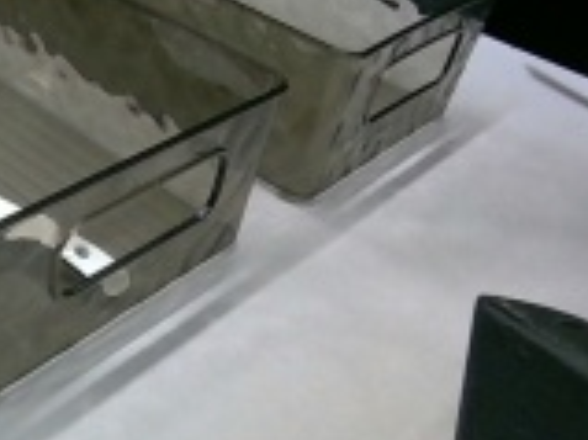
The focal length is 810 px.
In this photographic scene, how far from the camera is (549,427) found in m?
0.085

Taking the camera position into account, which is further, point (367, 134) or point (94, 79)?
point (367, 134)

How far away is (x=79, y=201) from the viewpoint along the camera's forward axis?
0.755 feet

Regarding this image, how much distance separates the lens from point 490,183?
44.4cm

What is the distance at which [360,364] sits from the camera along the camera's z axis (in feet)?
1.026

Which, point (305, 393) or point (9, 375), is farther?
point (305, 393)

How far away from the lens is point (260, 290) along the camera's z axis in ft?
1.087

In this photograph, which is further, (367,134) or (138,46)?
(367,134)

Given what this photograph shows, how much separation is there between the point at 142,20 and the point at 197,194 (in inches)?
3.06

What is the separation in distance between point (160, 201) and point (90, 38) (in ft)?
0.266

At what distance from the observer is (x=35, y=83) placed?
1.293 ft

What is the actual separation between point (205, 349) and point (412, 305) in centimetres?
9.7

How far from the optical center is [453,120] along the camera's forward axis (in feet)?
1.615

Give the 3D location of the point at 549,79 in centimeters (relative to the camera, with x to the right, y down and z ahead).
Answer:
(15.5, -8.7, 56.6)

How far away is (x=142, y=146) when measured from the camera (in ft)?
1.206

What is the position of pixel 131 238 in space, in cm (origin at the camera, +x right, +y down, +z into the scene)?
(-6.8, 0.7, 33.1)

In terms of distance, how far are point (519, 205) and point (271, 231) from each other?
0.449ft

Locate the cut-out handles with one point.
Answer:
(146, 220)
